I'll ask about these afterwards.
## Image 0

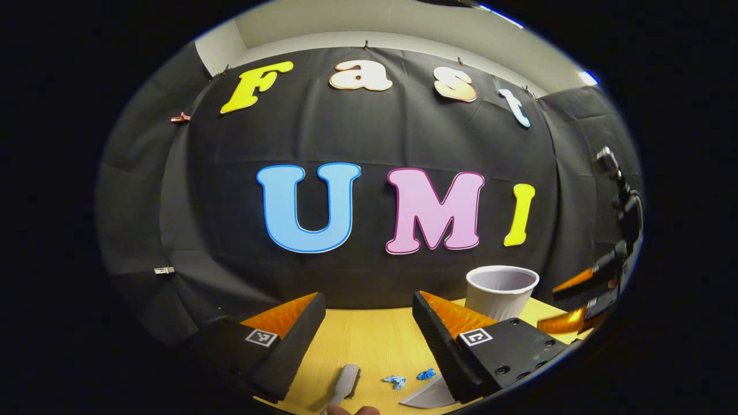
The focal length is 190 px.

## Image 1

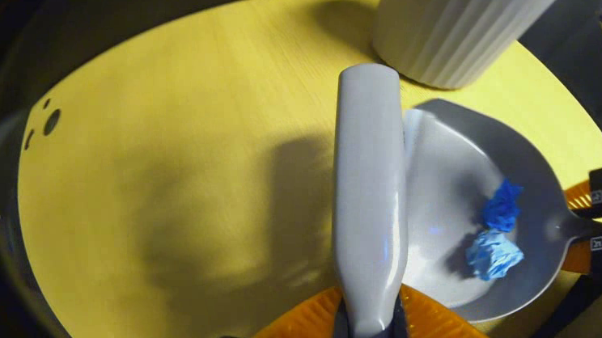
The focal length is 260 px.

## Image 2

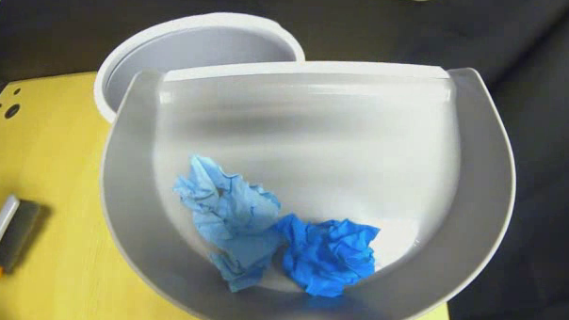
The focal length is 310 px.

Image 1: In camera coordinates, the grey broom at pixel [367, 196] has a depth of 0.118 m.
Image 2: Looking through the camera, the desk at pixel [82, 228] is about 0.413 m away.
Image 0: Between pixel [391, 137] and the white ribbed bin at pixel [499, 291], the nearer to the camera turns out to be the white ribbed bin at pixel [499, 291].
